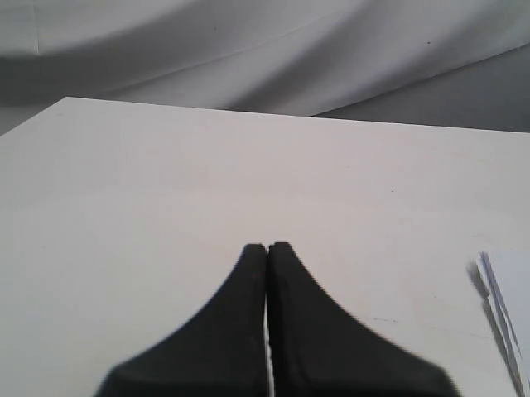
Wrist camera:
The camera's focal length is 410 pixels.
**Current distance from fingertips to the paper seen at column 505, row 306?**
Something like 297 millimeters.

